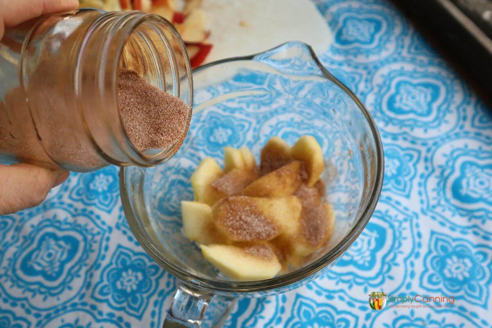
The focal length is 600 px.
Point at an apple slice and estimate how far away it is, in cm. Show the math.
Position in the image: (255, 217)
Opposite edges: (214, 220), (299, 214)
Size in the image = sqrt((299 - 214)^2 + (220 - 214)^2) = 85 px
Actual size: about 5.2 cm
Depth = focal length * actual size / size in the image = 600 * 5.2 / 85 = 36.7 cm
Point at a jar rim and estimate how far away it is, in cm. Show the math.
Position in the image: (110, 78)
Opposite edges: (131, 12), (135, 164)
Size in the image = sqrt((135 - 131)^2 + (164 - 12)^2) = 152 px
Actual size: about 7.2 cm
Depth = focal length * actual size / size in the image = 600 * 7.2 / 152 = 28.4 cm
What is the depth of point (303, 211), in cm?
38.6
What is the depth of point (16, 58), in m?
0.290
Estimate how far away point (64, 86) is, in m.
0.279
